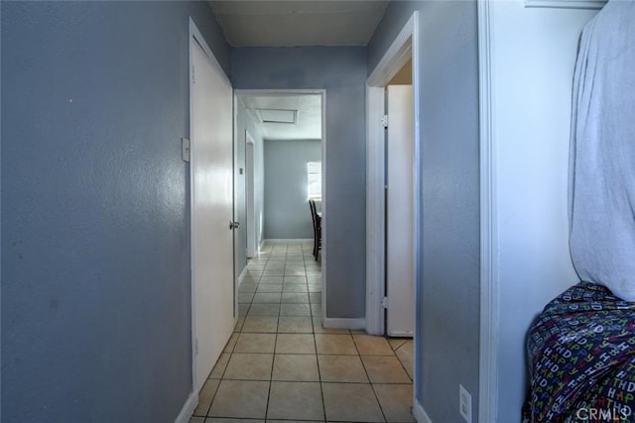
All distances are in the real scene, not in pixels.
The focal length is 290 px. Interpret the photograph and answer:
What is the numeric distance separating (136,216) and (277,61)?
78.6 inches

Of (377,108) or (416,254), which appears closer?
(416,254)

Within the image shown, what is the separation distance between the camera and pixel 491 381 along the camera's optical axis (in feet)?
3.17

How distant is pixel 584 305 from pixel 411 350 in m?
1.57

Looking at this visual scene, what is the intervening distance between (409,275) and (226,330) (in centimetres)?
152

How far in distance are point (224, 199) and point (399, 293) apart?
1594 mm

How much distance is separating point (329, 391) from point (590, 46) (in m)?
1.96

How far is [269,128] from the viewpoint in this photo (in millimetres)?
5766

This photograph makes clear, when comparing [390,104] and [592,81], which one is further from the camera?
[390,104]

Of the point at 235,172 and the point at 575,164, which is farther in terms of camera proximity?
the point at 235,172

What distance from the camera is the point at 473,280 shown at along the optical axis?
3.45 ft

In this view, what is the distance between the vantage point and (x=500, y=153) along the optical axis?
943 mm

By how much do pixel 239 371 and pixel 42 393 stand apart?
55.4 inches

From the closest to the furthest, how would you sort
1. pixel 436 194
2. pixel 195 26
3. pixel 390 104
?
1. pixel 436 194
2. pixel 195 26
3. pixel 390 104

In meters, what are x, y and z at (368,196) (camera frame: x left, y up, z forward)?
(-0.43, 0.13, 2.46)

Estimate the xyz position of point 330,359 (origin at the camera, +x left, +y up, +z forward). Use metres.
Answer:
(-0.10, -1.07, 2.08)

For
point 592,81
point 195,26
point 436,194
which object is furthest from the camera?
point 195,26

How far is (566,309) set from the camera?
88cm

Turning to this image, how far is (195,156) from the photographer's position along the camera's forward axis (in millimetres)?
1635

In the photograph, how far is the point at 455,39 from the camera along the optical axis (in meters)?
1.14

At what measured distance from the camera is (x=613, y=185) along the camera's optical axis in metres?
0.82

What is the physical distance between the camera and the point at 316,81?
253 cm

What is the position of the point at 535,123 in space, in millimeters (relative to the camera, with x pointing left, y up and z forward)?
(-714, 288, 950)
